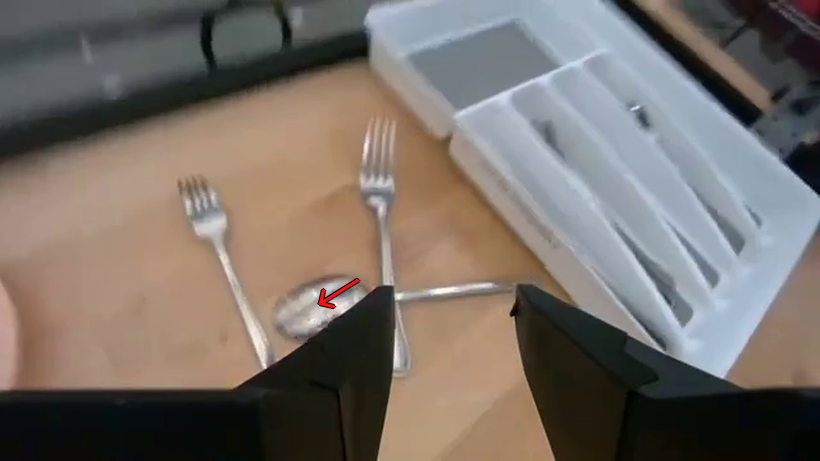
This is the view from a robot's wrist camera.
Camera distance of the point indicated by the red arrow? 264 mm
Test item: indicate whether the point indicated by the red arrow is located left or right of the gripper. left
